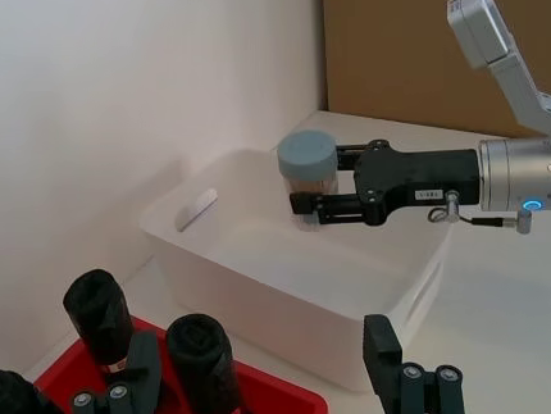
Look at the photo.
(1) Depth reading at point 26,73? Roughly is fine.
Solution: 46 centimetres
(2) What distance is point 504,395 from the camera at? Roughly is fine.
Solution: 49 centimetres
(3) What's the camera depth reading for point 336,42? Roughly is fine.
Solution: 90 centimetres
